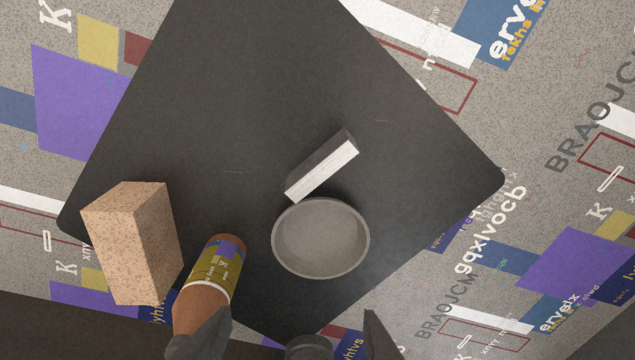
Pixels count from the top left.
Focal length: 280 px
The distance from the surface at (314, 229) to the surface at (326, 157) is 135 mm.
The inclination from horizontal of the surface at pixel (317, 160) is 89 degrees.
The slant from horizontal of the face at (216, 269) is 90 degrees.
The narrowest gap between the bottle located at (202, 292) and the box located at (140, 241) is 38 mm.
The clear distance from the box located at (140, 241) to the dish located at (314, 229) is 137 mm.
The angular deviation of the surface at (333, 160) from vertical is 90 degrees.
